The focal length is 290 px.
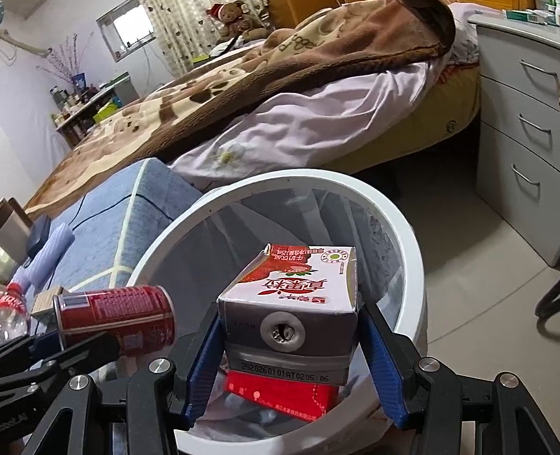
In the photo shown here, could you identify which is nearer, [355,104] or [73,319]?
[73,319]

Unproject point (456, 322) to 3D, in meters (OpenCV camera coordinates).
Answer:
(0.414, 0.220, 0.559)

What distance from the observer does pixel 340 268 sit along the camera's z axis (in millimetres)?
125

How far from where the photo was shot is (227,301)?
98mm

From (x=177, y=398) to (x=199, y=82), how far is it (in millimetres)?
1243

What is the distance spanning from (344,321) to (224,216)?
8.57 inches

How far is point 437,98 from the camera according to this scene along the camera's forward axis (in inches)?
22.75

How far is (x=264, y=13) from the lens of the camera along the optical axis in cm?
205.1

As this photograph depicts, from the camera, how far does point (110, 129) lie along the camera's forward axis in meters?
1.175

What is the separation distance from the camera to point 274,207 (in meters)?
0.287

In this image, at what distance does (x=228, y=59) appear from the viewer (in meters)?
1.372

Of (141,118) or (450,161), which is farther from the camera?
(141,118)

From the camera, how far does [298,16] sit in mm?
1569

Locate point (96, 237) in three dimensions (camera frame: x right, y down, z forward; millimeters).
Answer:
(-254, 11, 341)

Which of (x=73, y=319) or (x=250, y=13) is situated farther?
(x=250, y=13)

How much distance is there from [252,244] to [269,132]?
13.48 inches

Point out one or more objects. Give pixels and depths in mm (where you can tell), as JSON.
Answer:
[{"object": "blue-covered table", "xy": [109, 227], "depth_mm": 340}, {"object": "white waste bin", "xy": [409, 250], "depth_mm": 162}, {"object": "red cap", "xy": [14, 289]}, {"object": "red flat box", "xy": [283, 390], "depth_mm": 198}, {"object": "red drink can", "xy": [119, 311], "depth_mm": 161}, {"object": "strawberry milk carton", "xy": [297, 302], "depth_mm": 96}]

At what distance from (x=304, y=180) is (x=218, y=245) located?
0.113m
